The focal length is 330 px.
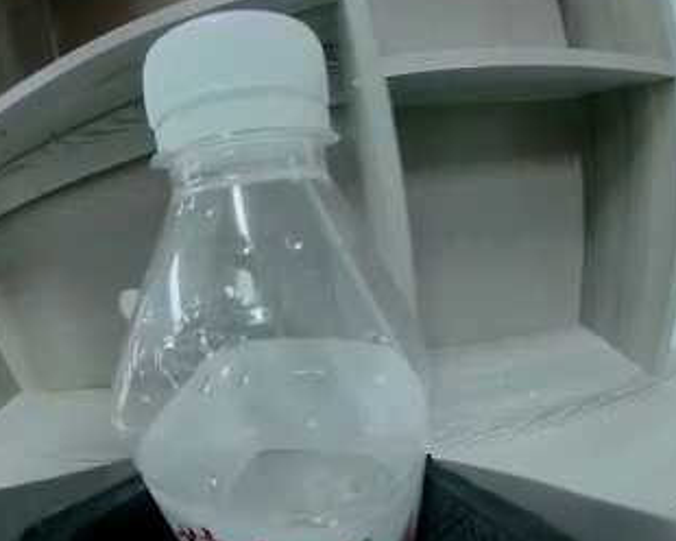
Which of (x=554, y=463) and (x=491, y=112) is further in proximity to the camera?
(x=491, y=112)

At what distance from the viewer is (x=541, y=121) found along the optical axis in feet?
1.036

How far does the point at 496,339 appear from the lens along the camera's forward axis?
0.380 meters

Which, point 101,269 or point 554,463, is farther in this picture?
point 101,269

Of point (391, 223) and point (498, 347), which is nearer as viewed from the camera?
point (391, 223)

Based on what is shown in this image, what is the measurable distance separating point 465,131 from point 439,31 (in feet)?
0.343

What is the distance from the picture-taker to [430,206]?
0.339m

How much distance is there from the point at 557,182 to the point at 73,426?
2.124 ft

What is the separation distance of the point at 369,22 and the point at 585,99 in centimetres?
28.4

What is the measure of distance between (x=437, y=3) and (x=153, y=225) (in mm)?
382

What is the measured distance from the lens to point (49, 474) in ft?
0.759

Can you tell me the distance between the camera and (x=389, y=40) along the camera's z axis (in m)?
0.289

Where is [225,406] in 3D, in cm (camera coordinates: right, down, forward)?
(-1.7, 2.1, 4.7)

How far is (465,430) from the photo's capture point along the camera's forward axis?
0.256m

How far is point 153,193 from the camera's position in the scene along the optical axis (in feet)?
1.063

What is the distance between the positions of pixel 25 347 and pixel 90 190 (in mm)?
298

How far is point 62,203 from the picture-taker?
0.318m

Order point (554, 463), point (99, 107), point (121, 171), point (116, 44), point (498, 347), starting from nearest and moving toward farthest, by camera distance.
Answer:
point (116, 44)
point (554, 463)
point (99, 107)
point (121, 171)
point (498, 347)

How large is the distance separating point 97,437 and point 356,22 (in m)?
0.457

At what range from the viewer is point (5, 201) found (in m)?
0.297

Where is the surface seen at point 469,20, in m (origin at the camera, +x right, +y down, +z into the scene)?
(0.138, -0.253, 0.285)

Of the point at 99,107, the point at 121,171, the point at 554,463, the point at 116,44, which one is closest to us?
the point at 116,44

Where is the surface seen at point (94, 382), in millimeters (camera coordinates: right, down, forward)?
(-358, 165, 395)
